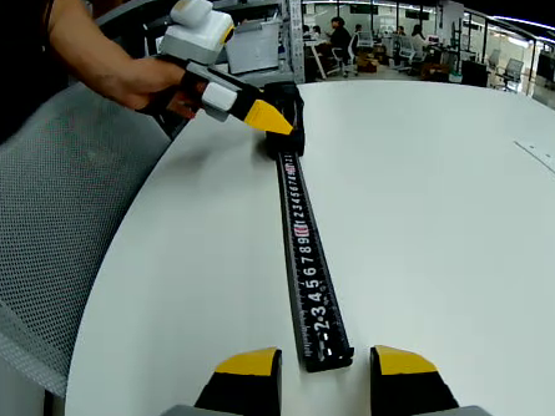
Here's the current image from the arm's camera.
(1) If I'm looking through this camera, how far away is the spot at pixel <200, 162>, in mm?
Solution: 350 mm
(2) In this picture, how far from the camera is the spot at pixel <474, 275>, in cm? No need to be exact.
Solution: 14 cm
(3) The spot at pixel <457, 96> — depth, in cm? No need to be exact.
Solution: 51 cm
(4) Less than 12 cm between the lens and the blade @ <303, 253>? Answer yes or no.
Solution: no
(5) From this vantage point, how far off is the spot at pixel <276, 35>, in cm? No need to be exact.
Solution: 110 cm
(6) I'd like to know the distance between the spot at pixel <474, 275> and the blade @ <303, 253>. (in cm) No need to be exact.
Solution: 12 cm
